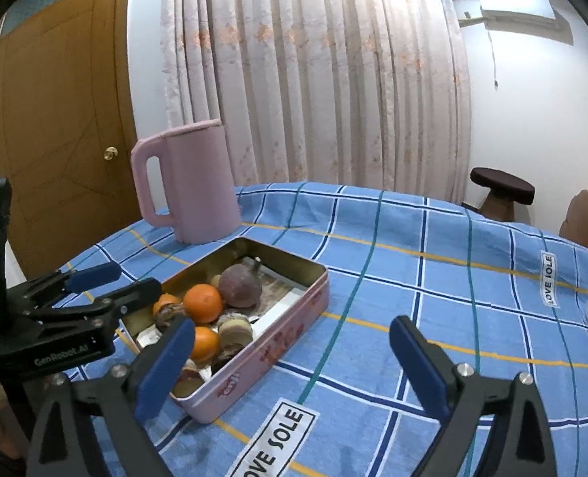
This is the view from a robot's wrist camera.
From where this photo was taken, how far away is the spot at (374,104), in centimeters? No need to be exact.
120 centimeters.
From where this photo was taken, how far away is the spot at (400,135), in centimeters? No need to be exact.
142 centimeters.
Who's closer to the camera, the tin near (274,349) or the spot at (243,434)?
The spot at (243,434).
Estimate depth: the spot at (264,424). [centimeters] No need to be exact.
16 centimeters.
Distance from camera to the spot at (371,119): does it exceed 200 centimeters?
Nope.
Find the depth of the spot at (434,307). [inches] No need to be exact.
10 inches.
